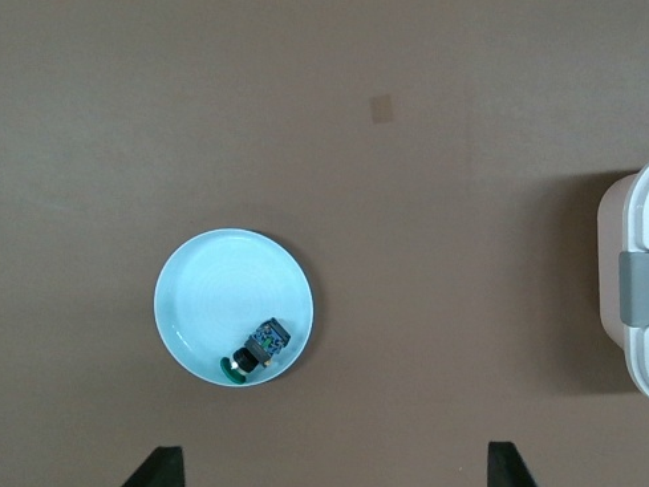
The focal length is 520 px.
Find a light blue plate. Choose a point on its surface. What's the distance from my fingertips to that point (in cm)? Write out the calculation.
Where the fingertips would meet: pixel (339, 454), depth ≈ 16.4 cm
Light blue plate: pixel (230, 280), depth ≈ 60.1 cm
Forward = object depth - fingertip depth = 60.1 - 16.4 = 43.7 cm
Right of the fingertips ≈ -15.5 cm
Down from the fingertips ≈ -3.9 cm
Straight-line distance = √(forward² + right² + down²) = √(43.7² + (-15.5)² + (-3.9)²) = 46.5 cm
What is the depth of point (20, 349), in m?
0.63
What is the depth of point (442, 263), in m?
0.59
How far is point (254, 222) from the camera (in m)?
0.59
